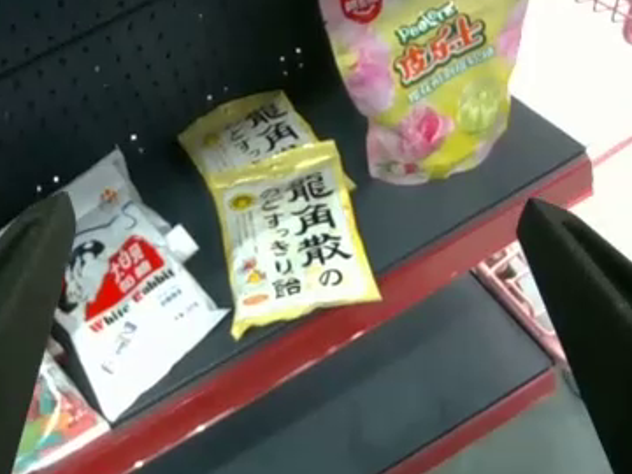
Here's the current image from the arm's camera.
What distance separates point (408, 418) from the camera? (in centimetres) I'd say 83.5 centimetres.
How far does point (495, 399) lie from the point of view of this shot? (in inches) 33.1 inches or so.
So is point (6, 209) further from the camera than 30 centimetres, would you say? Yes.
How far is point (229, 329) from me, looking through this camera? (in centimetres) Looks like 50.0 centimetres.
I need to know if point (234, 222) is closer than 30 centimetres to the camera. No.
